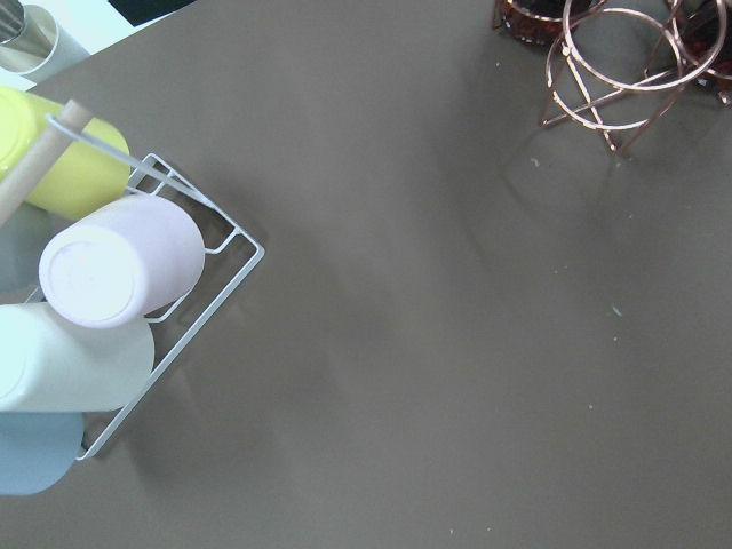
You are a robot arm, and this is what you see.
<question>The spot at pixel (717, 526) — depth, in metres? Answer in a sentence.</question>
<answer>The range from the camera to the spot at pixel (717, 526) is 0.365 metres.</answer>
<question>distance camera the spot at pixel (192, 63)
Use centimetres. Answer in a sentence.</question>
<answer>Along the camera's viewing axis, the spot at pixel (192, 63) is 46.6 centimetres out.</answer>
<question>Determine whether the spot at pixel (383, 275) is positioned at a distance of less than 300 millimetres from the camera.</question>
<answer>no</answer>
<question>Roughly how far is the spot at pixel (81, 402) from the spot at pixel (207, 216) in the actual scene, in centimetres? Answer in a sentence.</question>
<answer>Between the spot at pixel (81, 402) and the spot at pixel (207, 216), the distance is 18.6 centimetres.</answer>
